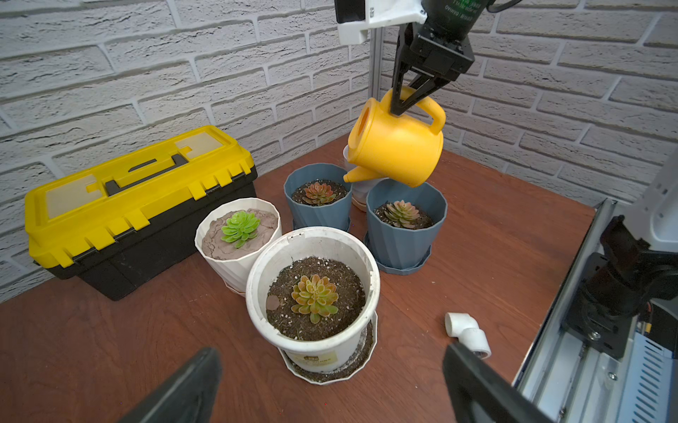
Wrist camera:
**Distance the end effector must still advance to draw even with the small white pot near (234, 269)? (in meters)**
0.230 m

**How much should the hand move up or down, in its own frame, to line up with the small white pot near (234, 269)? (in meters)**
down: 0.142 m

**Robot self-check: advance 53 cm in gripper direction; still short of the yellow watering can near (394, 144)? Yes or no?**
no

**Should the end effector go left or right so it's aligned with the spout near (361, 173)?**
right

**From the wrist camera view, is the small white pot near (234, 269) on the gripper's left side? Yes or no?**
yes

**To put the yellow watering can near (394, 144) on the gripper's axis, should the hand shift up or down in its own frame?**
up

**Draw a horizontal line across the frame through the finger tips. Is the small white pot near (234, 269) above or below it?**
above

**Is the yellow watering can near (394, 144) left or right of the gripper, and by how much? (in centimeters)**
right: 8.1 cm

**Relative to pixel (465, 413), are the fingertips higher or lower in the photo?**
higher

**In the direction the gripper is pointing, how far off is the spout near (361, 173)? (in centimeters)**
30.2 cm

